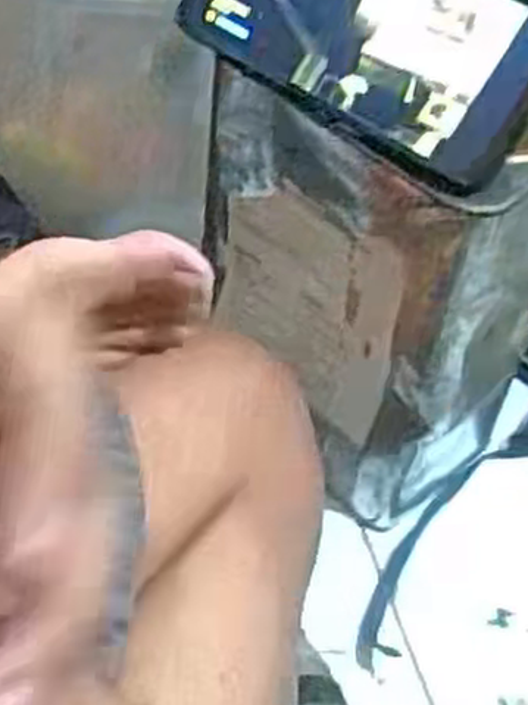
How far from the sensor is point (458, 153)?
1.482 ft

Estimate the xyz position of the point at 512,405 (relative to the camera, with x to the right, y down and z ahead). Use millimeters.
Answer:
(149, 31, 689)

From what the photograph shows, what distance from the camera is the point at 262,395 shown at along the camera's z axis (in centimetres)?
51.0

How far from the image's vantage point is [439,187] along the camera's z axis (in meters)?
0.456

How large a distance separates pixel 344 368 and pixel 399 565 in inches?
4.50

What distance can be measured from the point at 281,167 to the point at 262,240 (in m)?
0.057

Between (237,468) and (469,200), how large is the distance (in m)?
0.152

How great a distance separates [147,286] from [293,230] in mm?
119

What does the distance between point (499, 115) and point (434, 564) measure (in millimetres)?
260

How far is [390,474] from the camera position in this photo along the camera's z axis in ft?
1.963

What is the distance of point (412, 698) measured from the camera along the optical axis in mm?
556

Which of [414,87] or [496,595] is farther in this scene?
[496,595]

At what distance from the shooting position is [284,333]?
1.955 ft

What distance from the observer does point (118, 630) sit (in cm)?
43.0

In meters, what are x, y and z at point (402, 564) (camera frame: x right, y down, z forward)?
(0.071, 0.111, 0.599)

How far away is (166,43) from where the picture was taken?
2.228 feet

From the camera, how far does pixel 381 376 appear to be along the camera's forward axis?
0.552 meters

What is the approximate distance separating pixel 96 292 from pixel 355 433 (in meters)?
0.186

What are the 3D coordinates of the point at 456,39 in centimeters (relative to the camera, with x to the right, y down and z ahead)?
(8.0, -13.1, 45.4)
